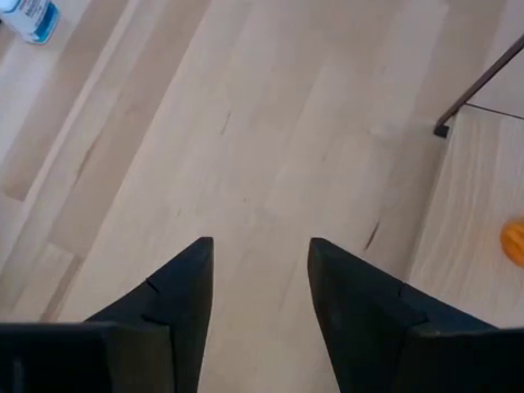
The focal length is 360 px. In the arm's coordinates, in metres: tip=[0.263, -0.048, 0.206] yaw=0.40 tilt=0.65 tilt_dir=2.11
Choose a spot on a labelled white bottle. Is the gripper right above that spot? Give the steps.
Labelled white bottle: pixel (27, 11)
Spot straight below the gripper: (268, 288)
Gap right in the picture ≈ -0.245 m
Gap up in the picture ≈ 0.288 m
Picture right, in the arm's axes = (cos(yaw), sin(yaw)) = (cos(0.40), sin(0.40)) = (0.921, 0.389)
Picture up, in the arm's axes = (-sin(yaw), cos(yaw)) = (-0.389, 0.921)
Move = gap right × picture right + gap up × picture up = -0.245 × (0.921, 0.389) + 0.288 × (-0.389, 0.921) = (-0.338, 0.170) m
Goal = tip + move = (0.263, -0.048) + (-0.338, 0.170) = (-0.075, 0.122) m
Distance to move = √((-0.338)² + 0.170²) = 0.378 m
Lined up (within 0.02 m)? 0.378 ≥ 0.02, so no
